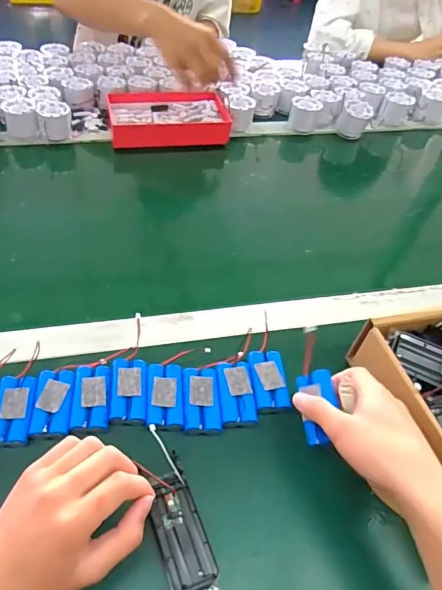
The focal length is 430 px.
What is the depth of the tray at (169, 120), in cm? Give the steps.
Opposite edges: (108, 121), (231, 119)
True size ≈ 22.7 cm
Size in pixels = √((231 − 108)² + (121 − 119)²) = 123 px
Depth = focal length × true size / size in pixels = 430 × 22.7 / 123 = 79.4 cm
